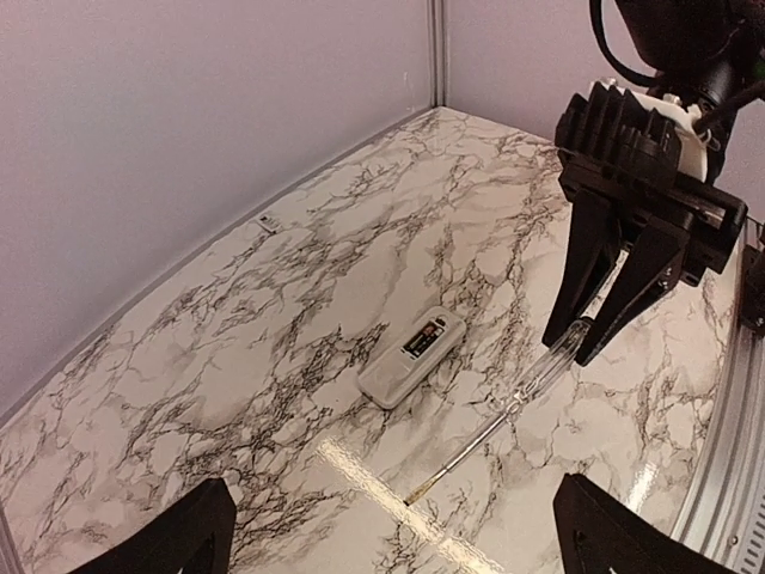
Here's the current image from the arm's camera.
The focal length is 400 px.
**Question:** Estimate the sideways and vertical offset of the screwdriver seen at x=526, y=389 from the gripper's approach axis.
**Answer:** Right by 6.5cm, down by 3.0cm.

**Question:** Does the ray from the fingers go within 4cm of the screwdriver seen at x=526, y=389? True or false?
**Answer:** False

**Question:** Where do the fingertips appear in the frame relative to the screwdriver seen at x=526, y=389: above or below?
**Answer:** Below.

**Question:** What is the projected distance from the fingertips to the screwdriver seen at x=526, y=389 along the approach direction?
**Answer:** About 8.7cm.

